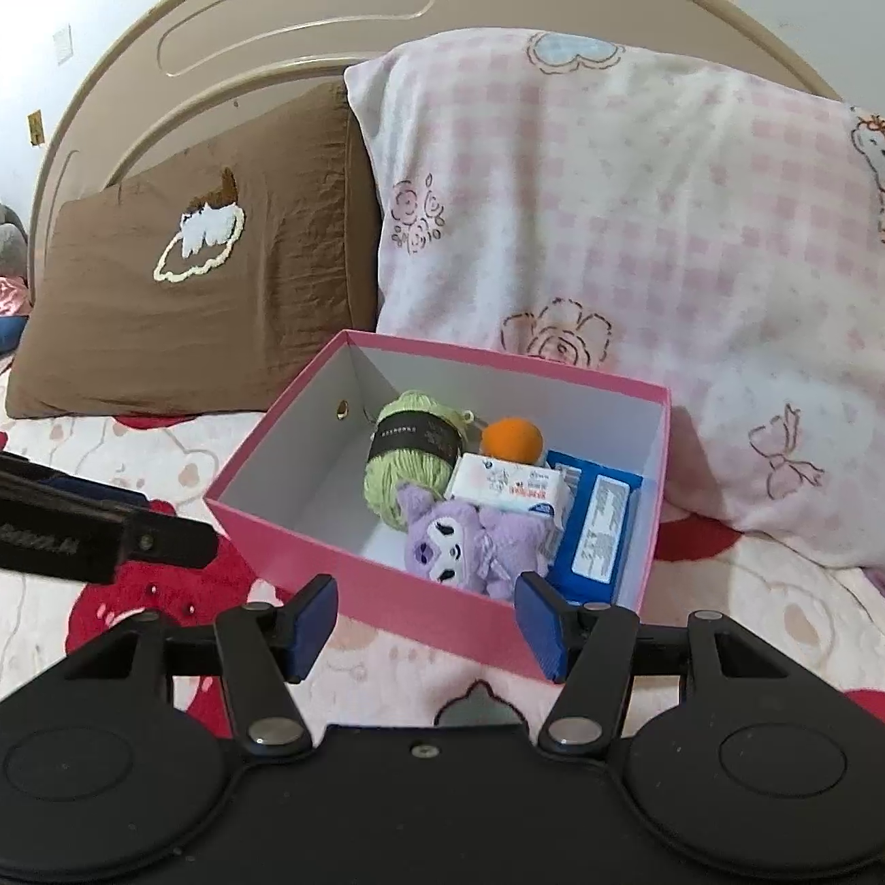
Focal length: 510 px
For the orange egg-shaped sponge at <510, 438> to end up at the pink box at <286, 499>, does it shift right or left? left
Is the orange egg-shaped sponge at <510, 438> narrow enough for gripper fingers that max out at 20 millimetres? Yes or no? no
The green yarn ball at <404, 465> needs to end up where the orange egg-shaped sponge at <510, 438> is; how far left/right, up/down and forward/back should it go by the camera's axes? right: 82 millimetres; up: 22 millimetres; forward: 14 millimetres
